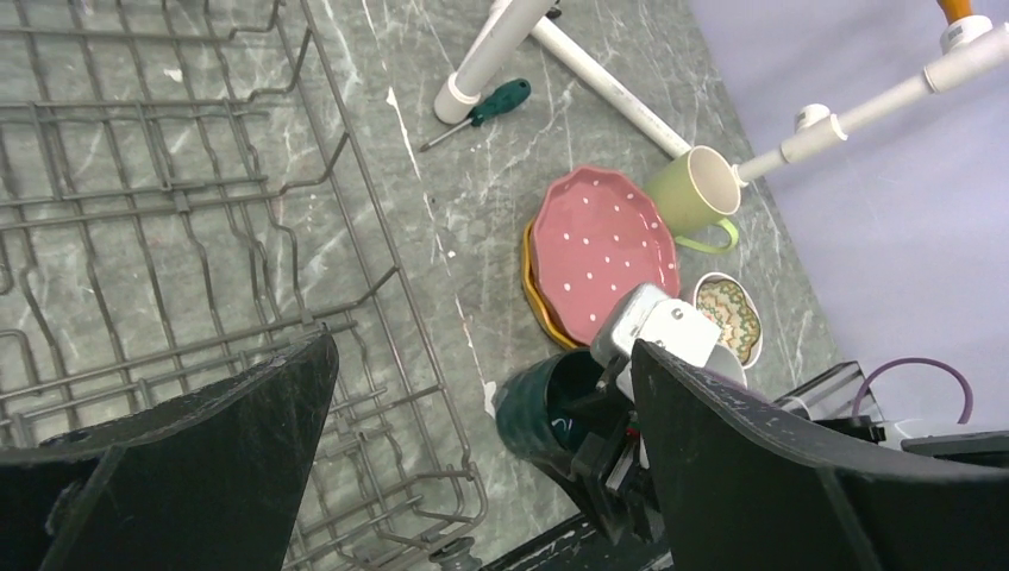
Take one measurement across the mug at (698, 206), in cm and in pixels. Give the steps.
Physical span ≈ 9.3 cm
Edges: (668, 226), (737, 182)
Span in pixels = sqrt((737 - 668)^2 + (226 - 182)^2) = 82 px
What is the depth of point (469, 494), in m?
0.411
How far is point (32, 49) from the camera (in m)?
0.350
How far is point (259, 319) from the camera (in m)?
0.370
